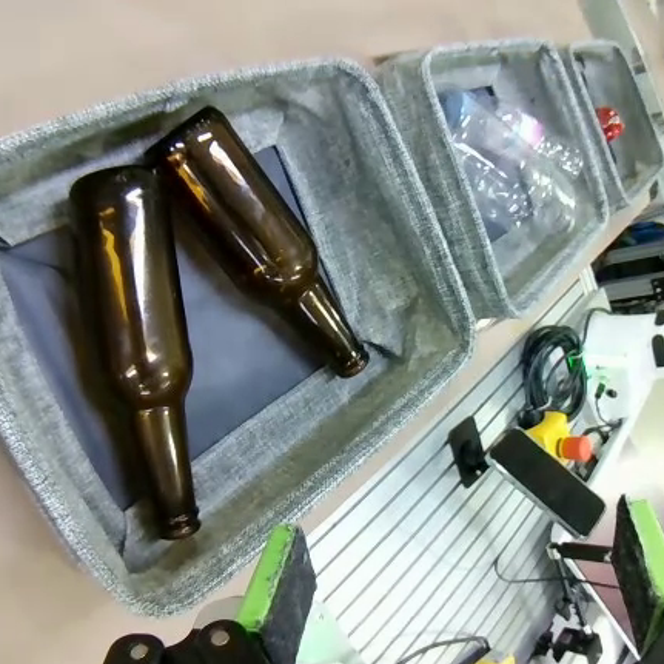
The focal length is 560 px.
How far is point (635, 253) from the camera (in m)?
1.94
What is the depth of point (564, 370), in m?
0.89
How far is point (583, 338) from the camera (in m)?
0.94
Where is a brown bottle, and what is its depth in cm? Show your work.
Position in the image: (259, 242)
Opposite edges: (230, 276), (301, 226)
Size in pixels = √((301 − 230)² + (276 − 226)²) = 87 px
Real size ≈ 5.2 cm
Distance = focal length × real size / size in pixels = 560 × 5.2 / 87 = 33.5 cm
